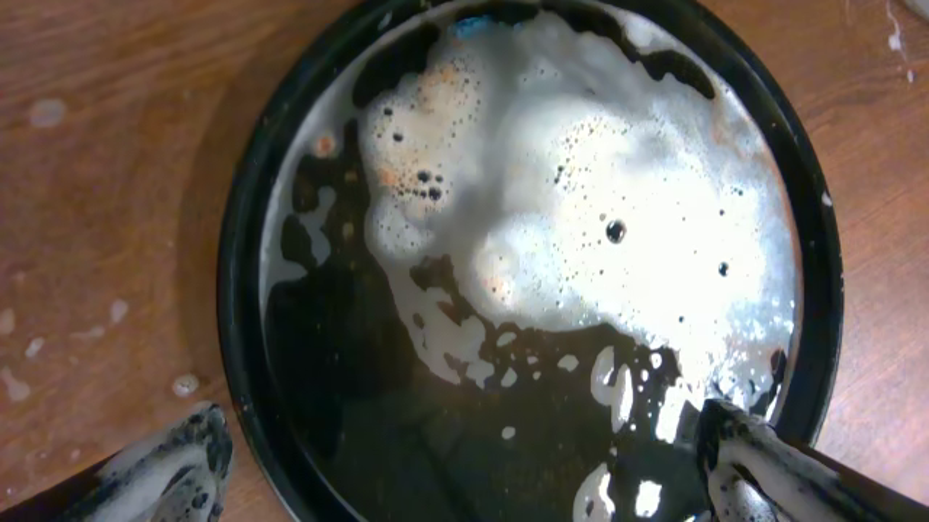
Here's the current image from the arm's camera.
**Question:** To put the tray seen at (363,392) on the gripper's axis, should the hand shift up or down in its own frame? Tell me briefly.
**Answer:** It's down in the gripper's frame.

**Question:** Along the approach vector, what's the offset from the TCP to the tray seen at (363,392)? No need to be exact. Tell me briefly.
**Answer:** 11 cm in the pointing direction.

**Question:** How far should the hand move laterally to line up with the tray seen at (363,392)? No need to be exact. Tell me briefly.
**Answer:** 5 cm left, roughly.

